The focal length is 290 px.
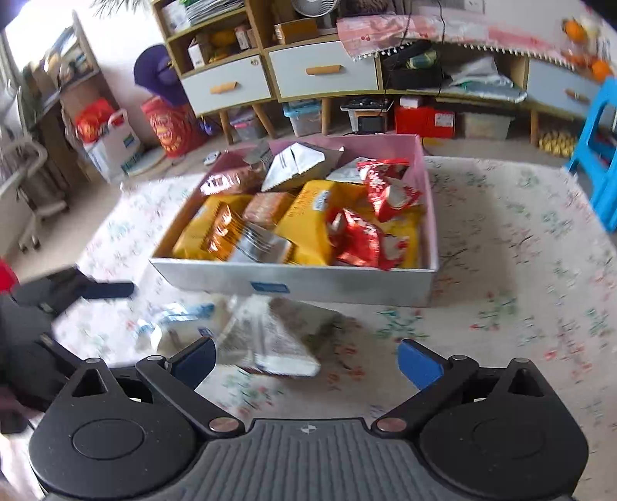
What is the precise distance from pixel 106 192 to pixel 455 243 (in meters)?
1.794

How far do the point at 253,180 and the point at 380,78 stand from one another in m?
0.806

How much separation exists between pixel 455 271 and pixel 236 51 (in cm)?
119.7

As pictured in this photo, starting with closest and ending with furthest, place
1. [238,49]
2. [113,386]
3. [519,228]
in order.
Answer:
[113,386], [519,228], [238,49]

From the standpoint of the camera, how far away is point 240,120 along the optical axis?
109.4cm

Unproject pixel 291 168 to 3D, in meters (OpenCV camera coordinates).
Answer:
(-0.019, -0.108, 0.286)

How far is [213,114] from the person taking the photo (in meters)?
1.100

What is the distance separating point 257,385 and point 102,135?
1665 mm

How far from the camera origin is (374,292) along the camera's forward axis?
206mm

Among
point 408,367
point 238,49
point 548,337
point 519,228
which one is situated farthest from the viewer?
point 238,49

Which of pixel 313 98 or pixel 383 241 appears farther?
pixel 313 98

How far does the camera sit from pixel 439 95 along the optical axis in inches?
30.72

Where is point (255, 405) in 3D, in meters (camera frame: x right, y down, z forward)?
(-0.039, 0.097, 0.191)

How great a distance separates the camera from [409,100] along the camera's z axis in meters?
0.852

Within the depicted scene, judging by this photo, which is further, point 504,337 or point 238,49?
point 238,49

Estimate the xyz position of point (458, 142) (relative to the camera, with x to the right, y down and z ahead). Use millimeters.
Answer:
(556, -487, 889)

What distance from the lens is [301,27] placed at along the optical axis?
712 mm

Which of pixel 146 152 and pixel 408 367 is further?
pixel 146 152

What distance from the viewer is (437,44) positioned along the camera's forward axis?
0.644 meters

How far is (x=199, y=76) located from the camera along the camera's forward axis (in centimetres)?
87.9

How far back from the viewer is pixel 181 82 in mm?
900

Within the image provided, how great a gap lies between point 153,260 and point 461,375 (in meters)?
0.263

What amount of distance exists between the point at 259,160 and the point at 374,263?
0.631ft
